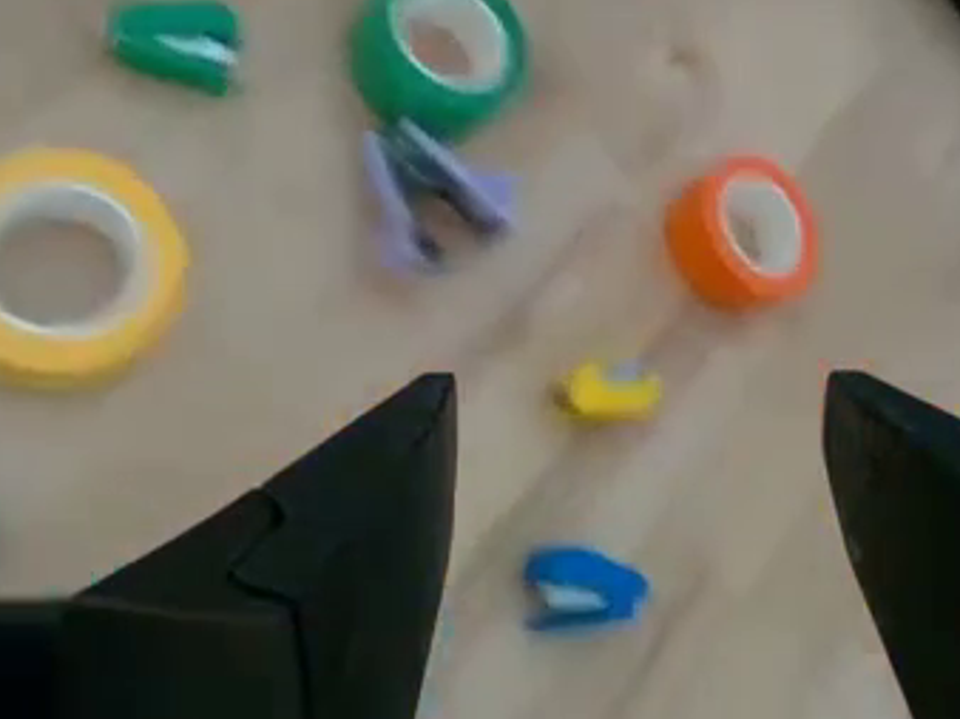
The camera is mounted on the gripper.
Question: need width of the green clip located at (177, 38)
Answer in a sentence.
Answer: Width-wise, the green clip located at (177, 38) comes in at 2.5 cm.

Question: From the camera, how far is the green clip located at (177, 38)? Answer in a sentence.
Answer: From where the picture was taken, the green clip located at (177, 38) is about 28.3 cm away.

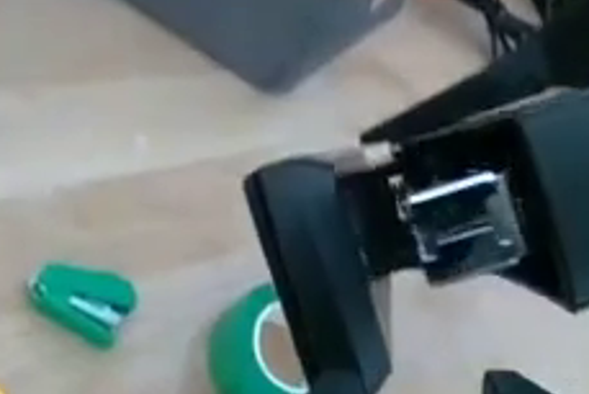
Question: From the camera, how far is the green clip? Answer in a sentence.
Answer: From where the picture was taken, the green clip is about 32.4 cm away.

